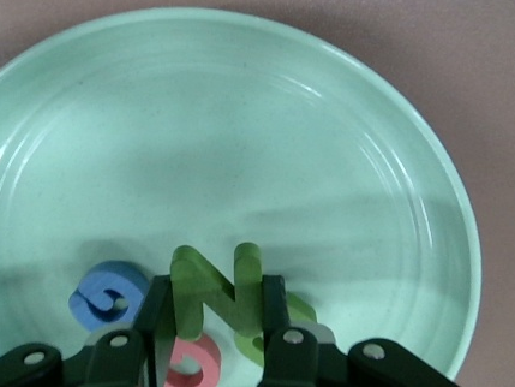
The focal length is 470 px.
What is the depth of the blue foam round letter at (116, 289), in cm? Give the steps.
Real span: about 3.3 cm
Edges: (81, 324), (137, 269)
Span in pixels = sqrt((137 - 81)^2 + (324 - 269)^2) = 78 px
Depth = focal length * real span / span in pixels = 470 * 3.3 / 78 = 19.9 cm
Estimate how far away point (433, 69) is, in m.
0.163
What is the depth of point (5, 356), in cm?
11.0
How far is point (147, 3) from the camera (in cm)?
16.1
